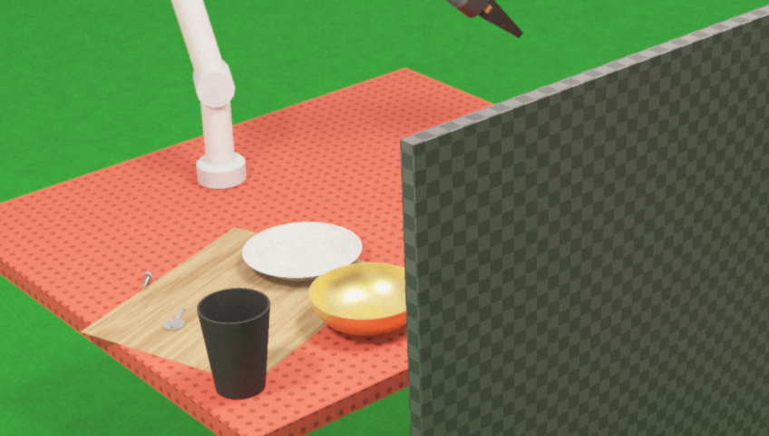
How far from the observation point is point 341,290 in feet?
7.37

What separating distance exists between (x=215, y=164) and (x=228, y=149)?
0.102 feet

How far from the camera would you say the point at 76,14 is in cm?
524.8

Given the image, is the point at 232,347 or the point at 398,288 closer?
the point at 232,347

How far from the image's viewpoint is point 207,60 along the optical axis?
2.50 meters

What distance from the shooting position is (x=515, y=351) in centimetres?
170.2

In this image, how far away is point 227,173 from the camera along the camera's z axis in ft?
8.44

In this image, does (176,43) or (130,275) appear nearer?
(130,275)

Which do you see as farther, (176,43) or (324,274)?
(176,43)

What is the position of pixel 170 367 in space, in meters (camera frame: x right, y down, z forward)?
(-0.269, 0.187, 2.125)

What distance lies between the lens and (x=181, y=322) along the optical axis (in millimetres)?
2218

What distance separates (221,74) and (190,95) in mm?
2124

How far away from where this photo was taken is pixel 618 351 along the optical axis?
5.945ft

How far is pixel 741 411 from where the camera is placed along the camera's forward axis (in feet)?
6.58

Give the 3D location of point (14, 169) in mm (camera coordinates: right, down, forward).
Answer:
(-923, -121, 4216)

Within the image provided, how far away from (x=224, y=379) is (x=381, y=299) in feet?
0.96

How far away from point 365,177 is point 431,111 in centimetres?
27.5
